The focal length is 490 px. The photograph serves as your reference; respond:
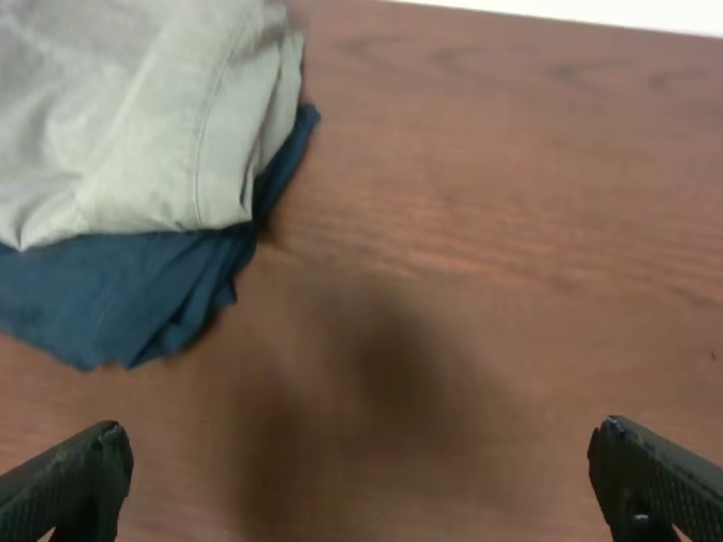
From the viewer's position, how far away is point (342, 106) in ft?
1.336

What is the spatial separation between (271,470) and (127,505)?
6.8 centimetres

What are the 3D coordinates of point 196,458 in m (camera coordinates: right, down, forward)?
(-0.082, 0.093, 0.242)

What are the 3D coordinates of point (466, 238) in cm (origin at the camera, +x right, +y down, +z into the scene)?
(7.1, -2.2, 33.4)

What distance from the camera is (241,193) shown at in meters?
0.239

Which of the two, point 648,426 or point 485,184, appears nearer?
point 648,426

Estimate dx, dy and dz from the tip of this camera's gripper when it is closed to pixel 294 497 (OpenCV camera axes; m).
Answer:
(-0.032, 0.075, 0.140)

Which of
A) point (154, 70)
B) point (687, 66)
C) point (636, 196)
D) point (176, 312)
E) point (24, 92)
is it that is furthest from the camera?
point (687, 66)

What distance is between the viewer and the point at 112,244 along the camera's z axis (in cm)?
25.3

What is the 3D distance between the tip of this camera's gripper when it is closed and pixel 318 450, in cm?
16.5

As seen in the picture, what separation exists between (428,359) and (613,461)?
194mm

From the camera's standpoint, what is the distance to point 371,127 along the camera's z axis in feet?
1.293

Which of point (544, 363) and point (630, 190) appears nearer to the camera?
point (544, 363)

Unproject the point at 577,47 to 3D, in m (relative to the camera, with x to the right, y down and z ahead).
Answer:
(0.215, -0.223, 0.484)

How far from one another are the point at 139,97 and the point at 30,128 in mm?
74

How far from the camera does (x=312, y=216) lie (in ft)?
1.105

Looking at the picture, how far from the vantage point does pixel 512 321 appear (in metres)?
0.298

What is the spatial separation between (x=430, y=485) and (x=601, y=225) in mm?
224

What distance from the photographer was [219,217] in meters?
0.231

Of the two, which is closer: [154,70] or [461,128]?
[154,70]

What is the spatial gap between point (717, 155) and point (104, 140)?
1.501 ft

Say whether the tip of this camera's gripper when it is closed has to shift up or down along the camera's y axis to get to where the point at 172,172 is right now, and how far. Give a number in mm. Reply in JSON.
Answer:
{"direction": "up", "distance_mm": 81}

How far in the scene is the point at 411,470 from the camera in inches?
9.67

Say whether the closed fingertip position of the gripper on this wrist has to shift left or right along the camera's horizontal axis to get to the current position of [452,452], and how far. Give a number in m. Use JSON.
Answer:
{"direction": "right", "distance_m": 0.048}

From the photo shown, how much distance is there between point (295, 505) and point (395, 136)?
0.275 m

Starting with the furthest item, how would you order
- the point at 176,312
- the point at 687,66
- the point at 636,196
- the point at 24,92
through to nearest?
the point at 687,66, the point at 636,196, the point at 24,92, the point at 176,312

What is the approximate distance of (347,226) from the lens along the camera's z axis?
33.3 cm
